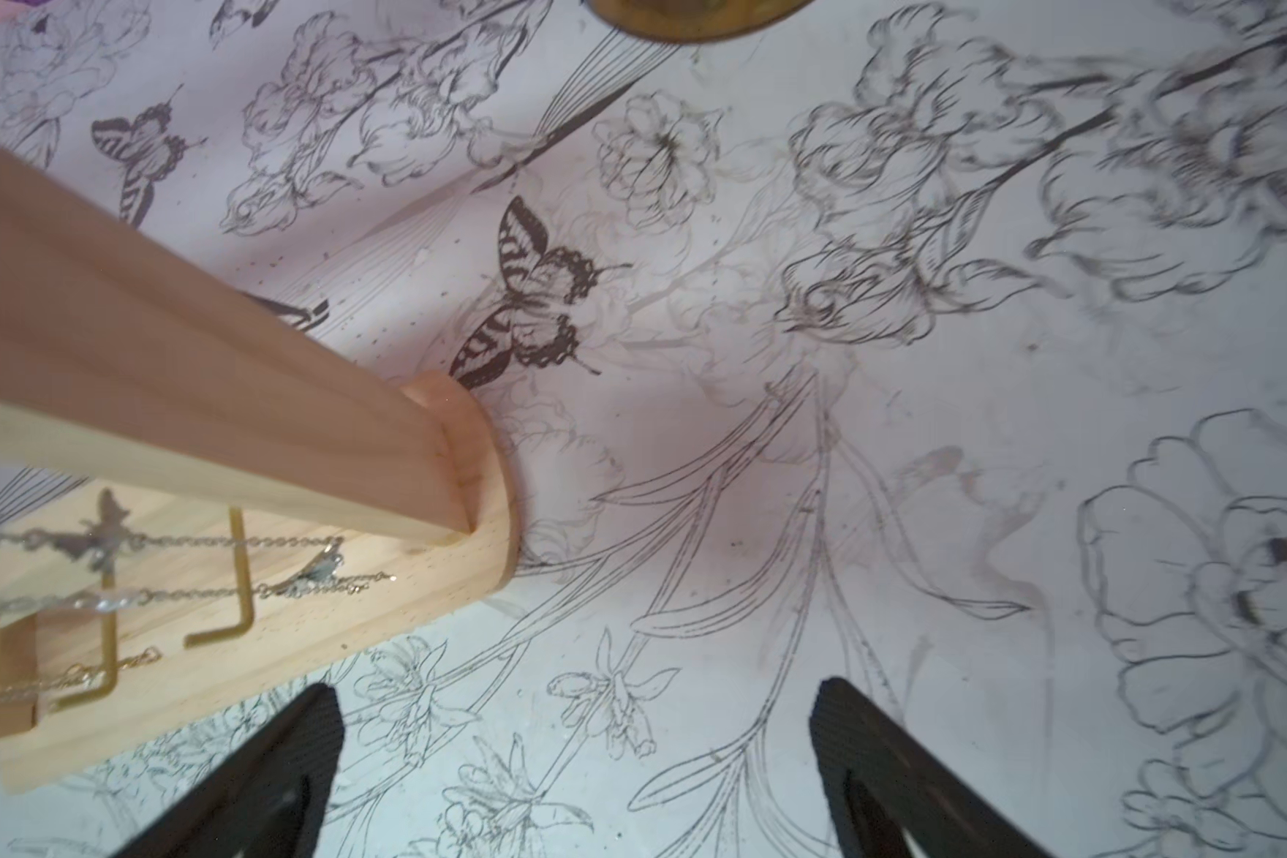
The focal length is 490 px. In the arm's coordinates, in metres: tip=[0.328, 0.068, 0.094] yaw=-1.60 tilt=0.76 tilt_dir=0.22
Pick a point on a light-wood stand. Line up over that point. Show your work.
Light-wood stand: pixel (72, 355)
Spot straight below the gripper: (632, 650)
Offset right in the image ≈ -0.059 m
Offset up in the image ≈ 0.050 m
Image right, in the arm's axes = (cos(yaw), sin(yaw)) = (cos(-1.60), sin(-1.60)) = (-0.029, -1.000)
Image up, in the arm's axes = (-sin(yaw), cos(yaw)) = (1.000, -0.029)
Move = offset right · image right + offset up · image up = -0.059 · (-0.029, -1.000) + 0.050 · (1.000, -0.029) = (0.052, 0.058) m
Target = tip + move = (0.328, 0.068) + (0.052, 0.058) = (0.380, 0.126) m
Length of the move = √(0.052² + 0.058²) = 0.078 m
Lined up to begin with (within 0.02 m)? 0.078 ≥ 0.02, so no
